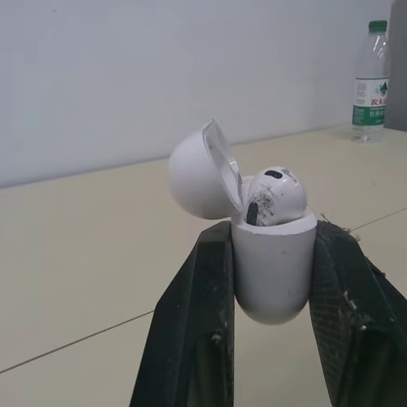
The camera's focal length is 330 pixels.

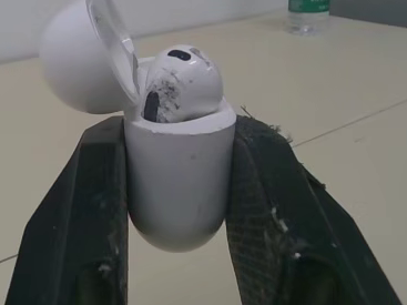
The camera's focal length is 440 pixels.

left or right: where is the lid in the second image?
left
